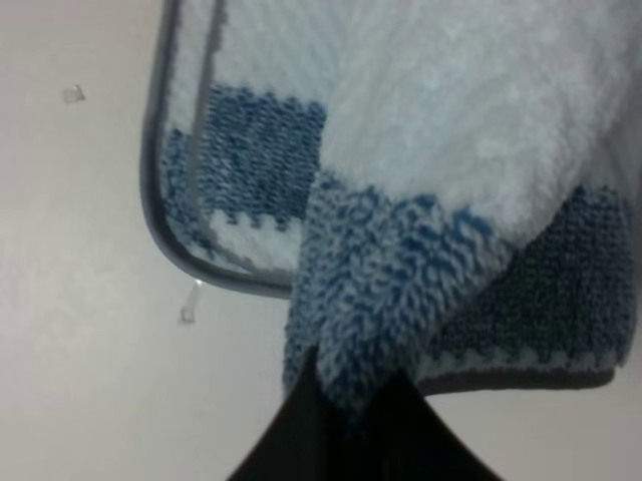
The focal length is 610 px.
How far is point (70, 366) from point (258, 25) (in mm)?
138

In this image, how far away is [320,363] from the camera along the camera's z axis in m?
0.109

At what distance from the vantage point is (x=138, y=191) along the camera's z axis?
215 millimetres

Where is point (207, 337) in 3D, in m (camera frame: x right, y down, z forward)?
(-0.043, 0.034, 0.223)

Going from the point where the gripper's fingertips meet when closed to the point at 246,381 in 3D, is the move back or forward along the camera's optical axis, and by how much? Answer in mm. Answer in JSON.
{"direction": "forward", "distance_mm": 101}

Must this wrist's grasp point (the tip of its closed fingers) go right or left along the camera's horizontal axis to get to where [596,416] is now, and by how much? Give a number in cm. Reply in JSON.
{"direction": "right", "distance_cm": 9.6}

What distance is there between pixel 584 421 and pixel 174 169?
0.174m

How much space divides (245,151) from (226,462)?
0.380 feet

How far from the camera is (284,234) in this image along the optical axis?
8.06 inches

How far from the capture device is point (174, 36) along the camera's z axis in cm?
20.3

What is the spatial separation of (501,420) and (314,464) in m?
0.162

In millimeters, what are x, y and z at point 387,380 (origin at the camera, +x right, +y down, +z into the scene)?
(11, 23, 104)

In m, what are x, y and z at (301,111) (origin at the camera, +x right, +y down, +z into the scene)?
(-0.008, -0.044, 0.201)

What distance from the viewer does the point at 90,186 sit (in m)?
0.215

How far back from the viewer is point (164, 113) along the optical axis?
0.206m

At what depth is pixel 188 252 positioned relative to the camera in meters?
0.211

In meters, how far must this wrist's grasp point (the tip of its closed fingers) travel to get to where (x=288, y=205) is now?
0.092

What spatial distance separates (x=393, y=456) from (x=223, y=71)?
0.151m

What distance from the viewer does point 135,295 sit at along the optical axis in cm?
22.0

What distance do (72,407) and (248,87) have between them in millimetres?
132

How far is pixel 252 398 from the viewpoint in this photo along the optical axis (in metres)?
0.226

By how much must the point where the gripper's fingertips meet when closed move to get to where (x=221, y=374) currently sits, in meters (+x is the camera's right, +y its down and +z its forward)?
(-0.042, 0.018, 0.101)
